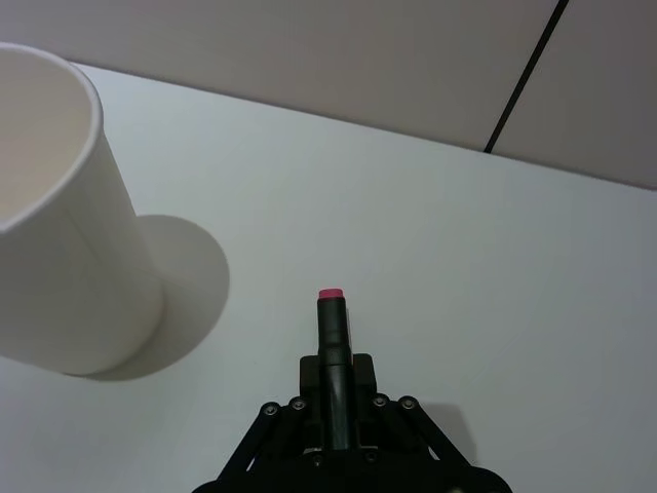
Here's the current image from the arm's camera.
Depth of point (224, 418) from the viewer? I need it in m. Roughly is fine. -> 0.20 m
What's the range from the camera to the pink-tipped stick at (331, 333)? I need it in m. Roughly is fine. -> 0.17 m
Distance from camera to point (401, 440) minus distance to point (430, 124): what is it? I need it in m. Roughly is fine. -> -0.14 m
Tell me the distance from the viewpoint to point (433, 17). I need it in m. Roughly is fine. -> 0.22 m
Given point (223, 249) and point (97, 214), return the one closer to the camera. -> point (97, 214)
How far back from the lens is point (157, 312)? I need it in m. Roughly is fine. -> 0.21 m
